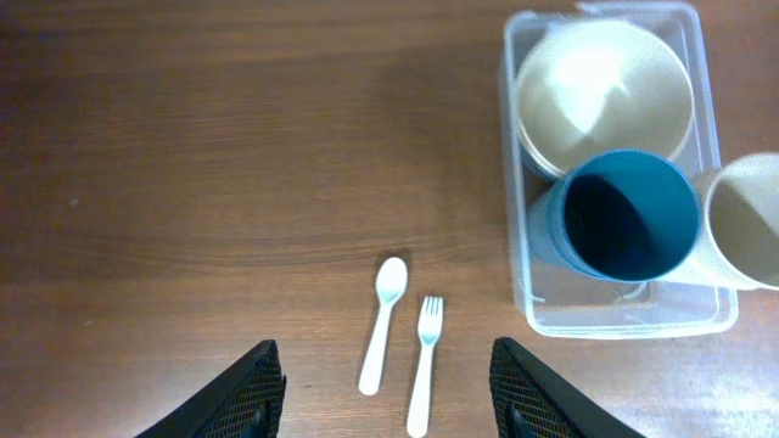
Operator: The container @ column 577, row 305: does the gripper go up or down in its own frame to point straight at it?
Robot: down
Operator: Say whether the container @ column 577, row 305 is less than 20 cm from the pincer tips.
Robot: Nope.
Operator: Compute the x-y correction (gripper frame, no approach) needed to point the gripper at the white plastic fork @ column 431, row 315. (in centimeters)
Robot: 4.7 right / 23.0 down
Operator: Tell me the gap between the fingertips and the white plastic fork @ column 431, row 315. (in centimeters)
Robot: 37.6
